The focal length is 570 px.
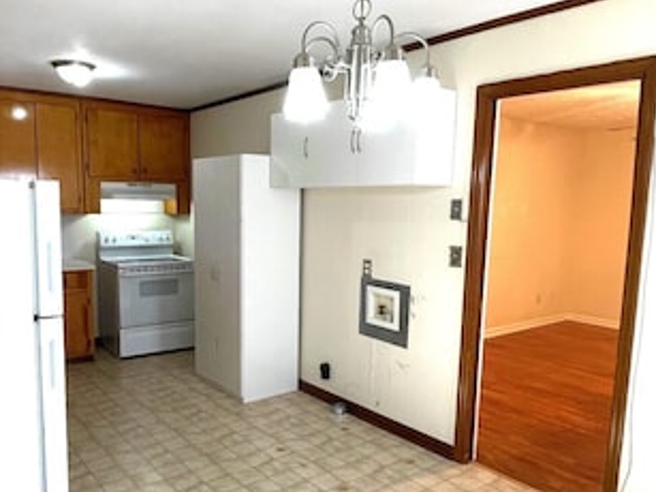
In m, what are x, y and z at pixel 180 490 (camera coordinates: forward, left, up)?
(2.83, 0.77, -1.27)

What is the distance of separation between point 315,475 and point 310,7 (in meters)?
2.43

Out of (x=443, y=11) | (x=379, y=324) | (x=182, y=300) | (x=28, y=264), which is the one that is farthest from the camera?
(x=182, y=300)

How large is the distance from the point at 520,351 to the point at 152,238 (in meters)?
3.95

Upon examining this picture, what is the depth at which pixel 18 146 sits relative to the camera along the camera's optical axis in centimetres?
488

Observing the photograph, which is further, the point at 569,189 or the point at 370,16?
the point at 569,189

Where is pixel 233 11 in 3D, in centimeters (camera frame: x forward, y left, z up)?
(287, 48, 116)

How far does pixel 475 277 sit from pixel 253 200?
169 cm

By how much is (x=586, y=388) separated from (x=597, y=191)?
124 inches

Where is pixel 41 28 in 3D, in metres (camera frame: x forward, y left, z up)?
(3.15, 1.60, 1.19)

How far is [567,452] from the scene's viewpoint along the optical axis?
3.43 meters

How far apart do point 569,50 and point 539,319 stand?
4817mm

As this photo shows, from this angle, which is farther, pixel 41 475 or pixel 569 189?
pixel 569 189

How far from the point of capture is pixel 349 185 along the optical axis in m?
3.46

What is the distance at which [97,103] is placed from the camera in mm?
5227

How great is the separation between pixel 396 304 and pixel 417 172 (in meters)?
0.91

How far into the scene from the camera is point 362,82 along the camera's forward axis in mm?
1712

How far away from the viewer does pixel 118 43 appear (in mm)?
3428

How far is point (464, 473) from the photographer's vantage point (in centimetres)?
313

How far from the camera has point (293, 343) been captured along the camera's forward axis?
4.37m

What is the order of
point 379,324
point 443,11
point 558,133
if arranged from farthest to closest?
point 558,133 > point 379,324 > point 443,11

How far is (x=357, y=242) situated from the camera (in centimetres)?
386

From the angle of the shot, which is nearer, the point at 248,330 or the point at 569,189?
the point at 248,330
